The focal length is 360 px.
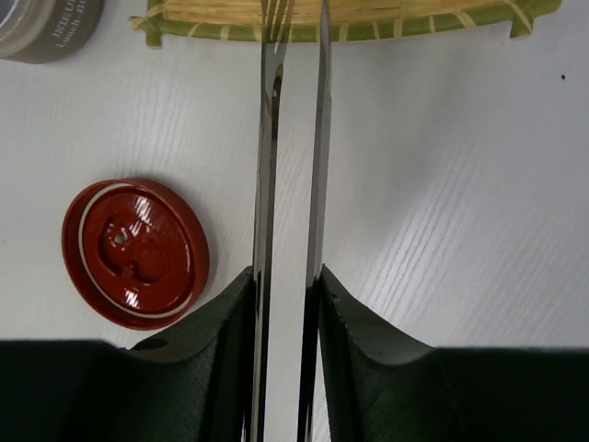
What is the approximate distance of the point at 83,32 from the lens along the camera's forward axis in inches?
9.34

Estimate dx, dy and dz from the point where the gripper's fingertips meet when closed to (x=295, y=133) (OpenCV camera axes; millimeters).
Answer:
(5, -77, 81)

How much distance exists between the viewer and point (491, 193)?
21.1cm

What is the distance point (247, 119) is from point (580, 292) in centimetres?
23.0

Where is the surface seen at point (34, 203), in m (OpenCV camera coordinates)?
(-0.216, -0.017, 0.296)

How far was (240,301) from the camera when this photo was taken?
0.103 m

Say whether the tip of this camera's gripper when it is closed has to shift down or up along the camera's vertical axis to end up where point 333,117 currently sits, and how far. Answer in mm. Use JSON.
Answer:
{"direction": "up", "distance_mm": 86}

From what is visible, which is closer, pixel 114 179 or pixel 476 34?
pixel 476 34

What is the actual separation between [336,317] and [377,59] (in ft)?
0.560

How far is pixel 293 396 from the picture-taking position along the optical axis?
28.0 cm

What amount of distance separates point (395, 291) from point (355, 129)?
0.109 metres

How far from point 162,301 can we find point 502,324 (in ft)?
0.788

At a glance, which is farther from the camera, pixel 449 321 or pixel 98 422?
pixel 449 321

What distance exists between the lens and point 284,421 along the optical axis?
0.288m

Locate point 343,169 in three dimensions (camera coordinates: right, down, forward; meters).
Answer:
(0.031, -0.034, 0.228)

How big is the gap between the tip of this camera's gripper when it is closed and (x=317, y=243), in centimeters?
9.7

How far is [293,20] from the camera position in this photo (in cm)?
20.7

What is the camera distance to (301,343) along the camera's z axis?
0.266 metres

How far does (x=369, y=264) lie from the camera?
0.240 meters

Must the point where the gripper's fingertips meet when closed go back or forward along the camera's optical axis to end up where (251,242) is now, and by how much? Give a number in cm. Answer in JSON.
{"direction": "forward", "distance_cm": 10.8}

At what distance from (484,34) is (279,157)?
13.5 centimetres

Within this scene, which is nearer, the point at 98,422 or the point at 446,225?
the point at 98,422

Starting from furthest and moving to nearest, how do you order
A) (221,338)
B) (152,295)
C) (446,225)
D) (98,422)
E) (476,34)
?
1. (152,295)
2. (446,225)
3. (476,34)
4. (221,338)
5. (98,422)

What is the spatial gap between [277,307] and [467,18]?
0.209 m

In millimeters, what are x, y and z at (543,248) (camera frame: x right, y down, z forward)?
(148, 14, 211)

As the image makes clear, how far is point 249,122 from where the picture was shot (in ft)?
0.773

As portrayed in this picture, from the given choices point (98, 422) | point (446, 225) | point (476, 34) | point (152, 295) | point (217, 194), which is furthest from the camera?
point (152, 295)
